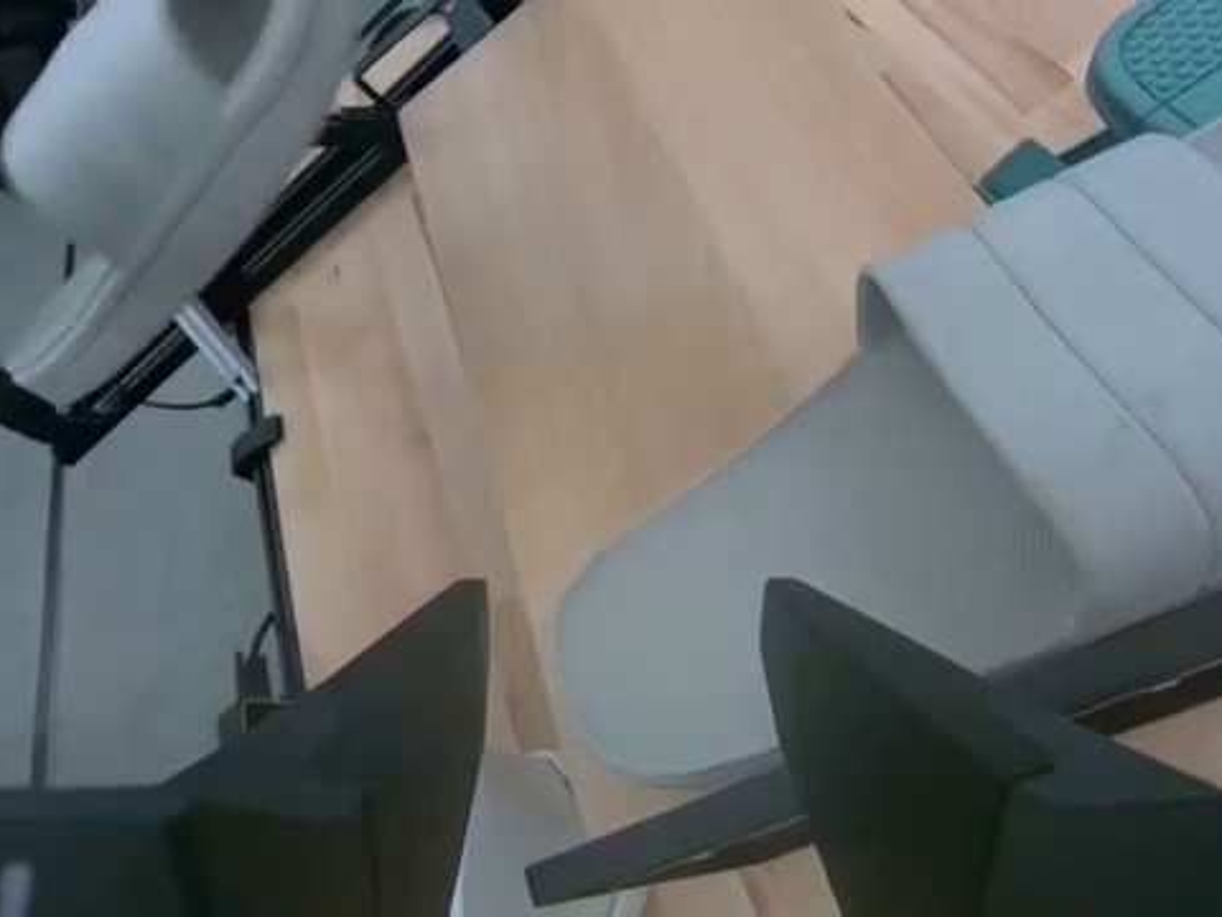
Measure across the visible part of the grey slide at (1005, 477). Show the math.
True span ≈ 9.4 cm
Edge pixels: (919, 245), (1069, 646)
Span in pixels = √((1069 - 919)² + (646 - 245)²) = 428 px
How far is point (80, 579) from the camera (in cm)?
239.8
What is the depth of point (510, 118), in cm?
40.5
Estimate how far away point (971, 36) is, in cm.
44.6
